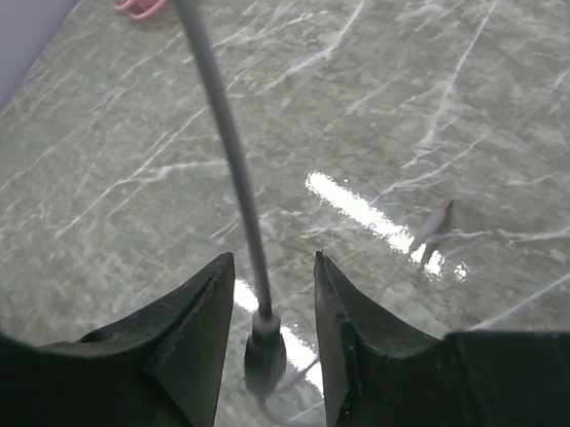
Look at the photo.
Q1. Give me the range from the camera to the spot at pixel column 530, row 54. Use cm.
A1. about 27.1 cm

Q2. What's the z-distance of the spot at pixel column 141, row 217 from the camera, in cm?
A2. about 40.2 cm

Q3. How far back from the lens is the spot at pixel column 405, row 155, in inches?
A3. about 11.5 in

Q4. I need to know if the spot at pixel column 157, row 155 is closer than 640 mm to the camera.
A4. yes

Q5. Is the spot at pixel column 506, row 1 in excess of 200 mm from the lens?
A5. yes

